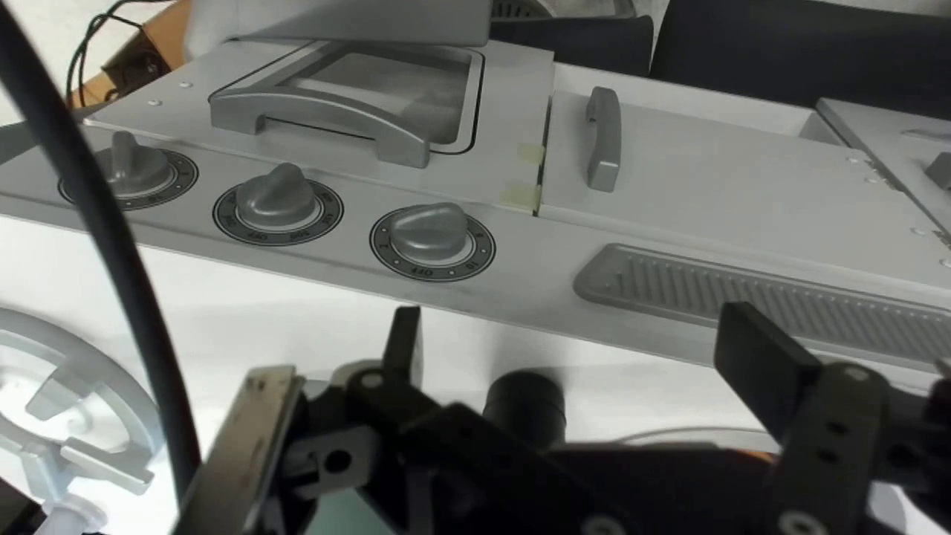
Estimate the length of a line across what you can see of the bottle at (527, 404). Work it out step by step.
True span ≈ 3.4 cm
Edges: (491, 384), (564, 426)
Span in pixels = √((564 − 491)² + (426 − 384)²) = 84 px
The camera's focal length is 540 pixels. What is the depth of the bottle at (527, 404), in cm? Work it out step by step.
Distance = focal length × true span ÷ span in pixels = 540 × 3.4 ÷ 84 = 21.9 cm
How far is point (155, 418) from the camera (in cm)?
29.3
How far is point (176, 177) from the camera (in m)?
0.269
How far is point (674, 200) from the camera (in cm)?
31.0
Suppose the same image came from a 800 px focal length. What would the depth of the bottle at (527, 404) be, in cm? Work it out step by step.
Distance = focal length × true span ÷ span in pixels = 800 × 3.4 ÷ 84 = 32.4 cm
